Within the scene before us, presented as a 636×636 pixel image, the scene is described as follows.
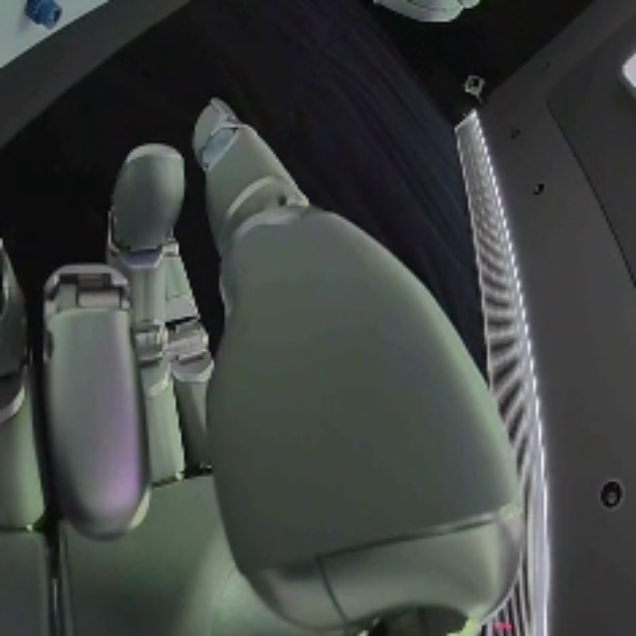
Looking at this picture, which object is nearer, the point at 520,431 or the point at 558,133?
the point at 520,431

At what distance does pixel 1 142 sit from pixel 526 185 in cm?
241.8

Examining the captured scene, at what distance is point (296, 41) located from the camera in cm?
135.1

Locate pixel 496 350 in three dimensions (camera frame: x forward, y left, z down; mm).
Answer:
(1646, -842, 136)

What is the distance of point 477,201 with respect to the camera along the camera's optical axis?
7.436 ft

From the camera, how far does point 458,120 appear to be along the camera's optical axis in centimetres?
271.8

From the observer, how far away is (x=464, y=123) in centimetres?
274.4

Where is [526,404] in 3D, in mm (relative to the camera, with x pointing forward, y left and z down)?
(1410, -867, 299)

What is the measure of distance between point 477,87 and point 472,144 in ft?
1.44

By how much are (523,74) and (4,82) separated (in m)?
3.33

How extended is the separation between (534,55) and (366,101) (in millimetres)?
1980

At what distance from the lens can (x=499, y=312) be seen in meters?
1.74

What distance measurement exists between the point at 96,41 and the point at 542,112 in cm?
273.7

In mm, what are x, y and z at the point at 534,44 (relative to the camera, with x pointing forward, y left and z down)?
(2441, -1883, -1695)

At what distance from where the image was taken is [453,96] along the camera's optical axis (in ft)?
8.63

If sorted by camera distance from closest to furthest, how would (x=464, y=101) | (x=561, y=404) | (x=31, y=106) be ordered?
(x=31, y=106), (x=561, y=404), (x=464, y=101)

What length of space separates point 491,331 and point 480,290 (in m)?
0.27

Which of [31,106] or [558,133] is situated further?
[558,133]

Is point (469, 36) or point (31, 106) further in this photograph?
point (469, 36)

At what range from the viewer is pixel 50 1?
0.515 feet

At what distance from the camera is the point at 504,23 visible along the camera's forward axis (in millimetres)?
2382

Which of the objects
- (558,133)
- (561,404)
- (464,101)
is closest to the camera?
(561,404)

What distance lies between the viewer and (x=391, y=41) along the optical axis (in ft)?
8.05
